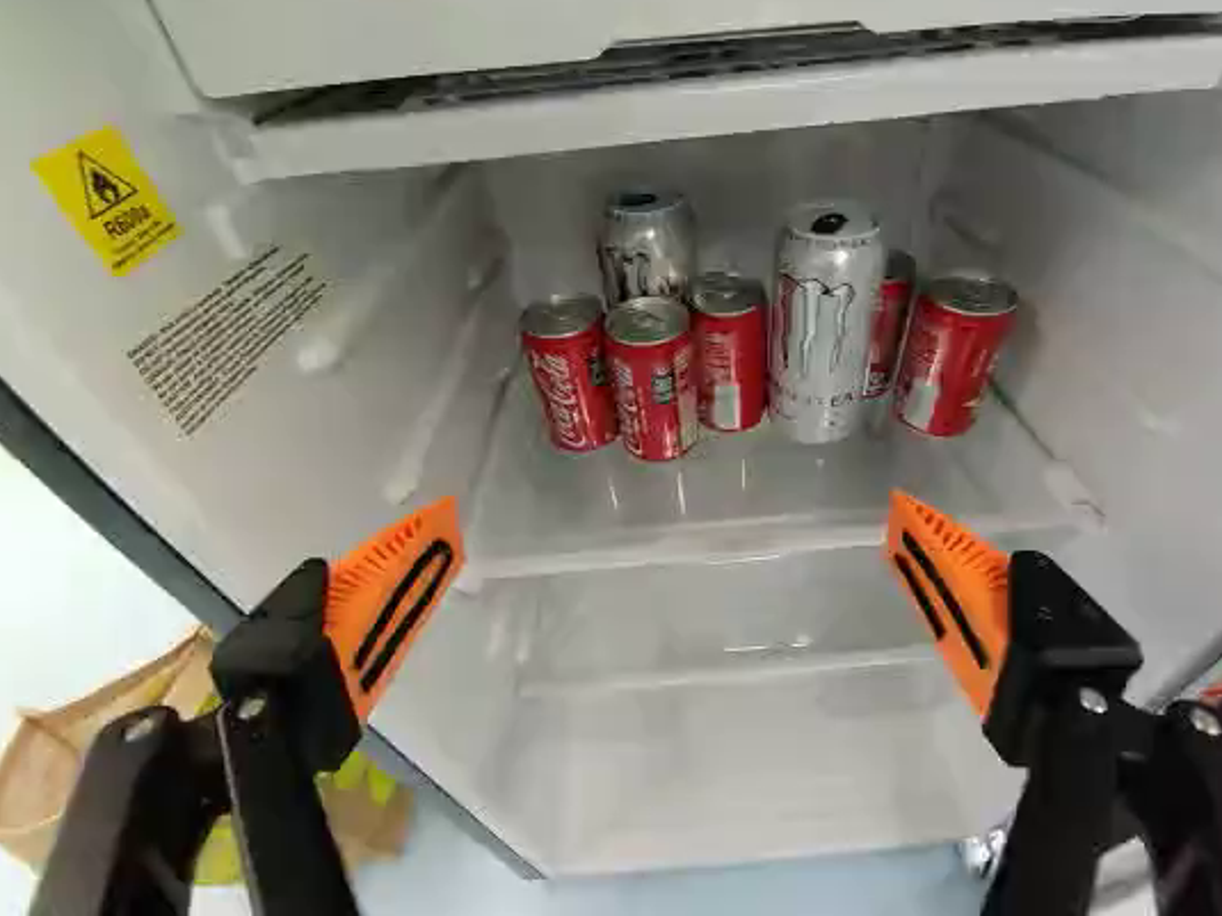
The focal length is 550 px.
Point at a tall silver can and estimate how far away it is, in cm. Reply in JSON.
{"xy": [827, 330], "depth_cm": 31.9}
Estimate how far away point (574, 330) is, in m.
0.341
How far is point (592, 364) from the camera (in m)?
0.353
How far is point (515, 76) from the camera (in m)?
0.189
